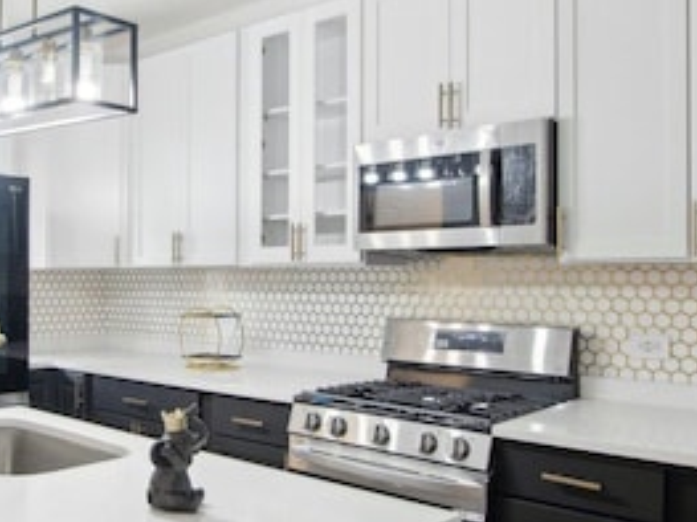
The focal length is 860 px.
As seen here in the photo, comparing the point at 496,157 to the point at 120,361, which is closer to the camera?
the point at 496,157

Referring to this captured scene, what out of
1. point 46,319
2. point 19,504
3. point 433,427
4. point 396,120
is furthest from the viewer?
point 46,319

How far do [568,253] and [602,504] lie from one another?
76 centimetres

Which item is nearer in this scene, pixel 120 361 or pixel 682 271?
pixel 682 271

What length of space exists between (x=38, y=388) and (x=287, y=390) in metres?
1.53

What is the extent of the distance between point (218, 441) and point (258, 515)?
1.71 m

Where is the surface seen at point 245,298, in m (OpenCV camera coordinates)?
(-0.51, 0.18, 4.10)

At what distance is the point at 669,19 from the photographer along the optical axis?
258cm

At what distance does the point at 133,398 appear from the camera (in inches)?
139

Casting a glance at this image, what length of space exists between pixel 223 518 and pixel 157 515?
0.41 ft

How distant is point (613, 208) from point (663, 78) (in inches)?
15.4

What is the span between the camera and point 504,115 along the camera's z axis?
2869 millimetres

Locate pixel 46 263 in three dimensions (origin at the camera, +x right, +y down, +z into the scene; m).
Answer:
(-1.51, 0.01, 4.12)

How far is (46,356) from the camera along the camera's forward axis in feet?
14.2

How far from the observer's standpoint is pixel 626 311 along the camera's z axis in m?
2.97

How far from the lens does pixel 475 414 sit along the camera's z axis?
2.70m

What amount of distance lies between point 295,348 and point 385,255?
0.84m

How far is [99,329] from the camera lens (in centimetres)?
475

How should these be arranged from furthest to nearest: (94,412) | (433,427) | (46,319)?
1. (46,319)
2. (94,412)
3. (433,427)

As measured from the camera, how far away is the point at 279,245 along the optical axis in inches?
138

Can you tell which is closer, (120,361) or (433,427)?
(433,427)

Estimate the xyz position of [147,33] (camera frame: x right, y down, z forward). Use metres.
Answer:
(-1.04, -1.17, 4.31)

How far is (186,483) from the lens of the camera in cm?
160
